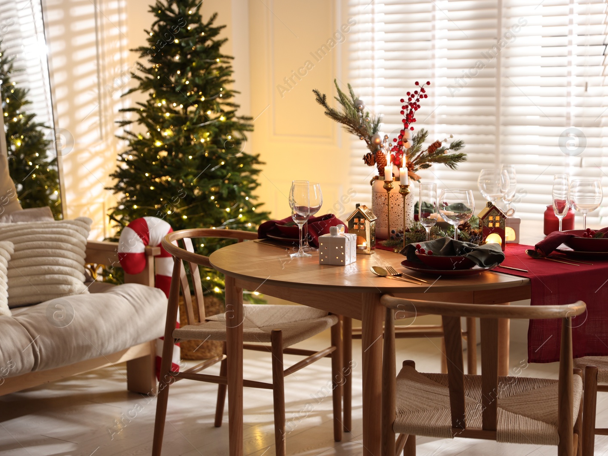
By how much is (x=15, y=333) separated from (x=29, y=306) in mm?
439

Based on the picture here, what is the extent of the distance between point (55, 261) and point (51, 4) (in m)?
1.78

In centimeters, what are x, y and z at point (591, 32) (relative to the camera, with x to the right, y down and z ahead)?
(139, -95, 330)

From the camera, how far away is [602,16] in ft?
10.7

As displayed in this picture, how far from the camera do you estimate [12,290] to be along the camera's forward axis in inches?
113

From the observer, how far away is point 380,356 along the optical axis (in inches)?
67.5

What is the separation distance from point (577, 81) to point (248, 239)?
72.8 inches

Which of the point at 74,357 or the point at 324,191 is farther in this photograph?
the point at 324,191

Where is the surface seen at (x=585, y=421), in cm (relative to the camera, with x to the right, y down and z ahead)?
(76, 52, 184)

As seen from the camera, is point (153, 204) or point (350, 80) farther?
point (350, 80)

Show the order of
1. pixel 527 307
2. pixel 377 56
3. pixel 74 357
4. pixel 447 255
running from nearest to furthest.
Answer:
pixel 527 307 < pixel 447 255 < pixel 74 357 < pixel 377 56

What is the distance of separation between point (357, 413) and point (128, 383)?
1.04m

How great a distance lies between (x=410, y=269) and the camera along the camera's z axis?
1850 millimetres

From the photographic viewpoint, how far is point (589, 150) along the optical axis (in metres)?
3.38

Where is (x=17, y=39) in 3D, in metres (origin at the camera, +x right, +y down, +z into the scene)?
(-1.47, -0.97, 3.55)

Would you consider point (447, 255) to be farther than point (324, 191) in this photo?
No

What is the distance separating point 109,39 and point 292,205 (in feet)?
8.80

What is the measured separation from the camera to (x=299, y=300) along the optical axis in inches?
72.8

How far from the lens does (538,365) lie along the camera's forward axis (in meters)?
3.30

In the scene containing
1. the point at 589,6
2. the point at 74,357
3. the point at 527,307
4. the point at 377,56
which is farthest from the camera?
the point at 377,56

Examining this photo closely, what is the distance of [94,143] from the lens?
4192 millimetres

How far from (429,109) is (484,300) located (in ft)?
7.30

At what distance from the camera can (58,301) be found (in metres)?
2.77
